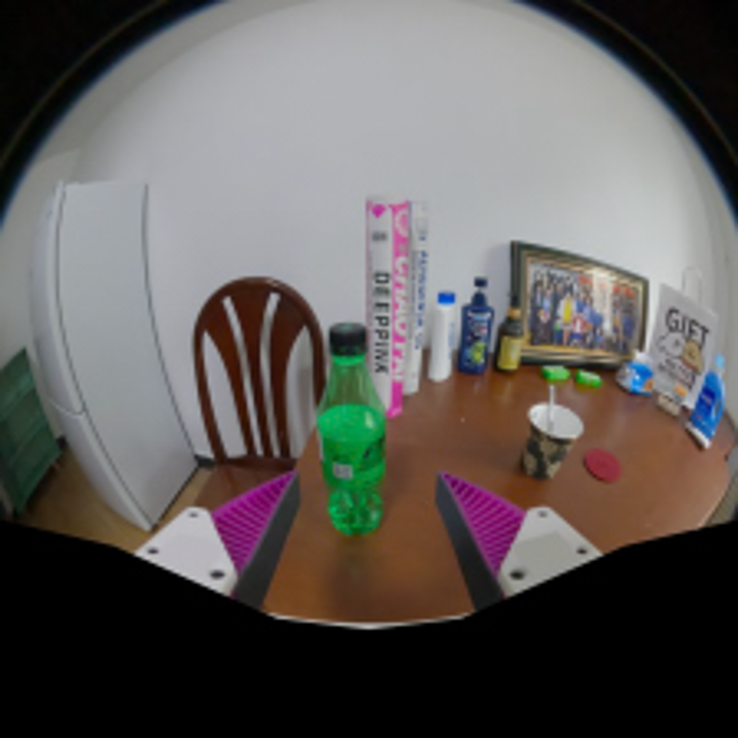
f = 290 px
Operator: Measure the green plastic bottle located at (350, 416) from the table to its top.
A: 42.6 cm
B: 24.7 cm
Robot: B: 24.7 cm
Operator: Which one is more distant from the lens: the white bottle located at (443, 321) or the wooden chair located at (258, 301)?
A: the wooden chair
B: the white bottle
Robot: A: the wooden chair
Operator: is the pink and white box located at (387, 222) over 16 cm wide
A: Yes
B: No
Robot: B: No
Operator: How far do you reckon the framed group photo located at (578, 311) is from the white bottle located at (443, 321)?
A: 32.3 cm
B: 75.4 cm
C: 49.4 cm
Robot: C: 49.4 cm
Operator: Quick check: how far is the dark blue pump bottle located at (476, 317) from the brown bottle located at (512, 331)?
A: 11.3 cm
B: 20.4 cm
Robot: A: 11.3 cm
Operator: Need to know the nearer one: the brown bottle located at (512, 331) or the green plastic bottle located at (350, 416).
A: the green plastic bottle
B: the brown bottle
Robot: A: the green plastic bottle
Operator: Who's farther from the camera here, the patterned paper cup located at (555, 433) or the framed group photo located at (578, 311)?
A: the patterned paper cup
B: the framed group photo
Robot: B: the framed group photo
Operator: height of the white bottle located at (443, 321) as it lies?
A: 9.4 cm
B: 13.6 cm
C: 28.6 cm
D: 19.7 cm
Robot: D: 19.7 cm
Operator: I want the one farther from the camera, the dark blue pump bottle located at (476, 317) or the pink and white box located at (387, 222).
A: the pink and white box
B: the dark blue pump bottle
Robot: B: the dark blue pump bottle
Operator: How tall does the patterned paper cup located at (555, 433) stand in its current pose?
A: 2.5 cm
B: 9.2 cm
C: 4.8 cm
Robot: B: 9.2 cm
